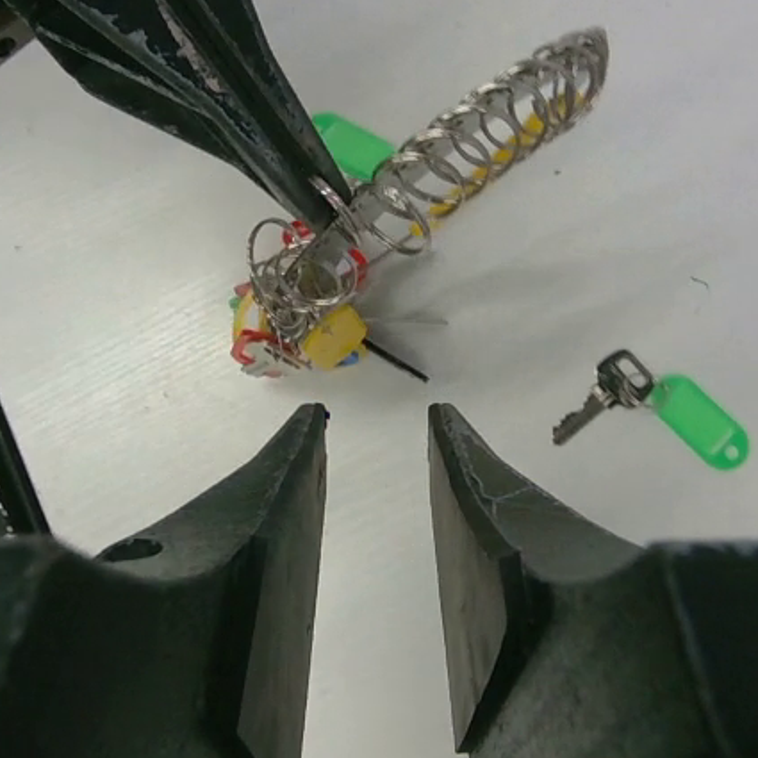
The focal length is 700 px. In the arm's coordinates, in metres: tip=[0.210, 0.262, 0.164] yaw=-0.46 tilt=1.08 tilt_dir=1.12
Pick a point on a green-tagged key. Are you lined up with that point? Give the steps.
Green-tagged key: pixel (698, 420)
Going straight down, the gripper lands at: (388, 444)
Gap right in the picture ~ 0.134 m
Gap up in the picture ~ 0.009 m
Picture right, in the arm's axes = (cos(yaw), sin(yaw)) = (cos(-0.46), sin(-0.46)) = (0.896, -0.444)
Picture up, in the arm's axes = (-sin(yaw), cos(yaw)) = (0.444, 0.896)
Move = gap right * picture right + gap up * picture up = 0.134 * (0.896, -0.444) + 0.009 * (0.444, 0.896) = (0.124, -0.051) m
Target = tip + move = (0.210, 0.262) + (0.124, -0.051) = (0.334, 0.211) m
Distance to move = sqrt(0.124**2 + (-0.051)**2) = 0.134 m
Lined up (within 0.02 m)? 0.134 >= 0.02, so no
